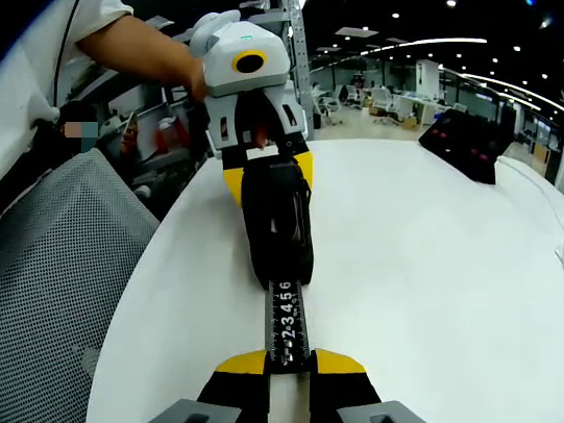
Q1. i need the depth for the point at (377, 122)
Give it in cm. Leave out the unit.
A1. 356

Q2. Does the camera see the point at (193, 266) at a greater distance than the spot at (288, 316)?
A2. Yep

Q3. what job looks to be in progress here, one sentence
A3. Two grippers seem to be pulling a numbered measuring strip out of a black holder, or putting it back in.

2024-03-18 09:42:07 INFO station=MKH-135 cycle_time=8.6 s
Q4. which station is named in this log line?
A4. The station is MKH-135.

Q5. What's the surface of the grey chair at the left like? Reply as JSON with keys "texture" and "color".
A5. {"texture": "mesh", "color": "grey"}

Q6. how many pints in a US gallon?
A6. 8 pints

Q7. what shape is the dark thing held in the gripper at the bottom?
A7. long, flat, straight strip

